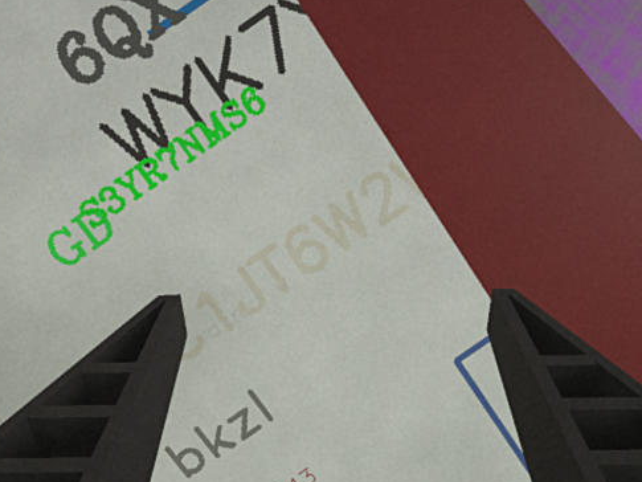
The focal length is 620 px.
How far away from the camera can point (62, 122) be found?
0.15 m

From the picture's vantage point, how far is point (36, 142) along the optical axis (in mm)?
146

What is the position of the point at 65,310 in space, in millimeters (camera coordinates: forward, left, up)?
(151, 62, -17)

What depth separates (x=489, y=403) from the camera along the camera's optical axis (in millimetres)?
164

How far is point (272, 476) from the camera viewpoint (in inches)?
6.36

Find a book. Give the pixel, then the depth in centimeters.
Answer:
(220, 195), 15.1 centimeters

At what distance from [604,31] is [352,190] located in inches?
3.18

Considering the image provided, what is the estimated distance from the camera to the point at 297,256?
0.507 feet

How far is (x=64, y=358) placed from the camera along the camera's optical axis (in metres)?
0.15

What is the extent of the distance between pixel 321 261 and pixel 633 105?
9.5 cm

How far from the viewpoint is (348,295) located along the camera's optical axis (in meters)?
0.16

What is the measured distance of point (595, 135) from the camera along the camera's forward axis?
6.64 inches

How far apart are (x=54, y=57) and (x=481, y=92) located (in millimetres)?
105

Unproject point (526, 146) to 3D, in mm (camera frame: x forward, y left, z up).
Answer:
(167, -55, 25)
